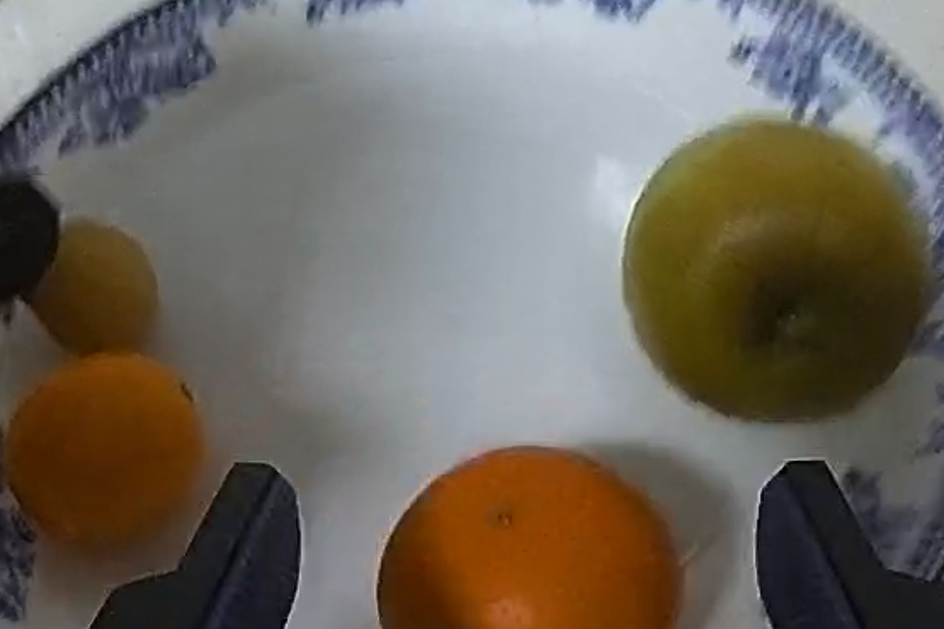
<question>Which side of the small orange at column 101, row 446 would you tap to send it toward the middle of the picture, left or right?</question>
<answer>left</answer>
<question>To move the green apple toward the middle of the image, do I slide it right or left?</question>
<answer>left</answer>
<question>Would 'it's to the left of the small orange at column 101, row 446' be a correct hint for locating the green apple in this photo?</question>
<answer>no</answer>
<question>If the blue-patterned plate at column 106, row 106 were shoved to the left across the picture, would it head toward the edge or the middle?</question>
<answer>the edge</answer>
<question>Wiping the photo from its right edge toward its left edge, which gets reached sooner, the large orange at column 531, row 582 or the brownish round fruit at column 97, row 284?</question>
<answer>the large orange</answer>
